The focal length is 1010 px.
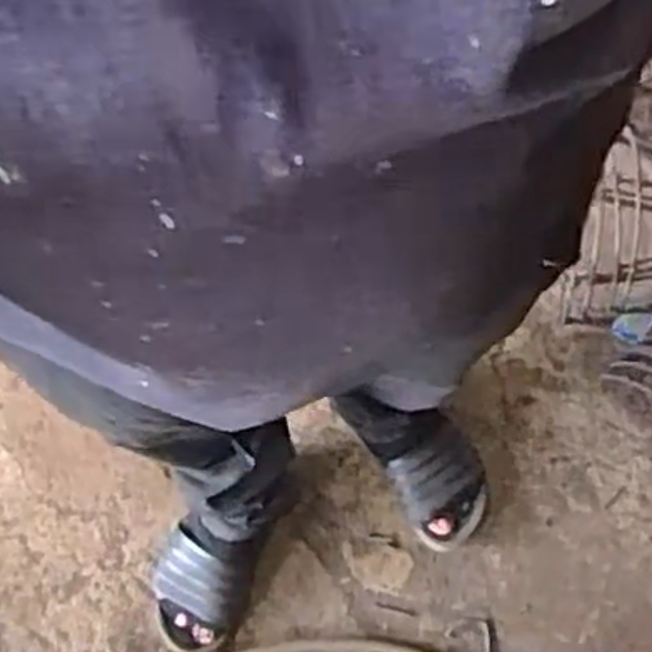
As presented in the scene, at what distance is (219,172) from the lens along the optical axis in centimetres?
25.1

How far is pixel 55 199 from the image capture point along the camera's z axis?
0.262m

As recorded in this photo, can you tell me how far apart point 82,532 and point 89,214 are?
1.017 metres

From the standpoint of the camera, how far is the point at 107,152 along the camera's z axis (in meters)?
0.249

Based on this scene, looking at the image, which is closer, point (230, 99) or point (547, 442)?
point (230, 99)

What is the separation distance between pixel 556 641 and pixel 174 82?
1.043 m

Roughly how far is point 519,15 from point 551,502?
1.013 metres

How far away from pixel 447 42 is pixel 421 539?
988 mm

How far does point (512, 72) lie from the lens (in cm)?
24.0

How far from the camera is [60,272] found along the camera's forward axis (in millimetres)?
293

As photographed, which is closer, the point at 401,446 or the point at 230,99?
the point at 230,99

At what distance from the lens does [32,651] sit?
1.172m

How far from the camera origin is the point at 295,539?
47.13 inches

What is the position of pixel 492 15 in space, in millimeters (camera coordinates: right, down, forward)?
(37, -66, 232)

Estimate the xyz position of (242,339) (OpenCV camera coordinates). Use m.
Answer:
(-0.025, 0.005, 0.312)

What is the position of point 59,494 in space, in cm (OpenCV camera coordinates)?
(-32.3, 20.6, 123.4)

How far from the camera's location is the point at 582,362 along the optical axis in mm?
1257

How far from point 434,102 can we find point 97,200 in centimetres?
8.5

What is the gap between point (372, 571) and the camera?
1.175 metres

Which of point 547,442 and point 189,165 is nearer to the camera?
point 189,165

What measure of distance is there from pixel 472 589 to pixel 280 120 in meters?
1.000
